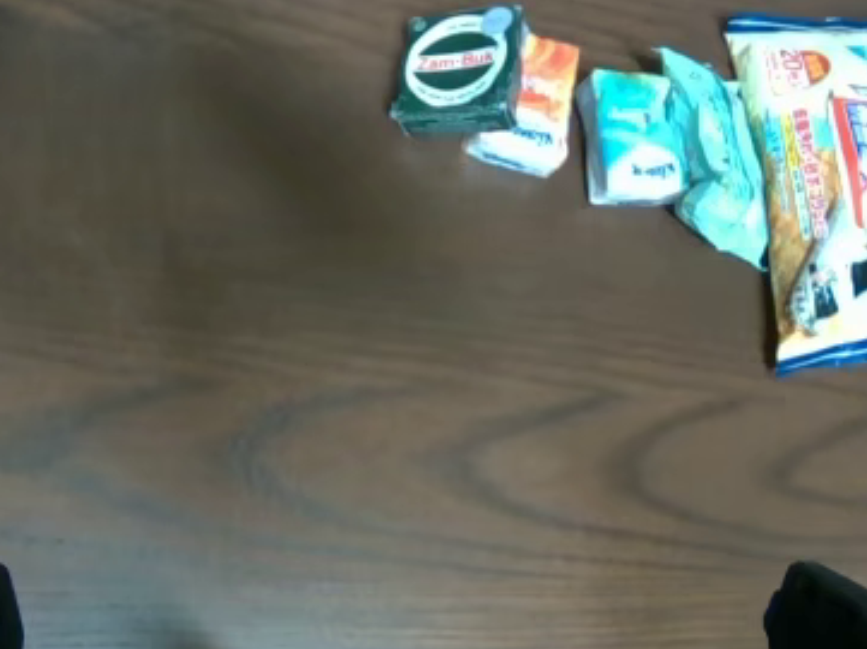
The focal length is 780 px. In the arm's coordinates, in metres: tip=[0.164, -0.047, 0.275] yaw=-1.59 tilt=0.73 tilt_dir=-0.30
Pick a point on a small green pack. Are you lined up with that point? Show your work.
Small green pack: pixel (459, 70)
Going straight down, the gripper lands at: (235, 546)
Gap right in the picture: about 0.099 m
Gap up in the picture: about 0.241 m
Picture right, in the arm's axes = (cos(yaw), sin(yaw)) = (cos(-1.59), sin(-1.59)) = (-0.019, -1.000)
Picture up, in the arm's axes = (-sin(yaw), cos(yaw)) = (1.000, -0.019)
Move = gap right * picture right + gap up * picture up = 0.099 * (-0.019, -1.000) + 0.241 * (1.000, -0.019) = (0.239, -0.104) m
New position = tip + move = (0.164, -0.047) + (0.239, -0.104) = (0.403, -0.151) m
Length of the move = sqrt(0.239^2 + (-0.104)^2) = 0.261 m
Lined up (within 0.02 m)? 0.261 >= 0.02, so no
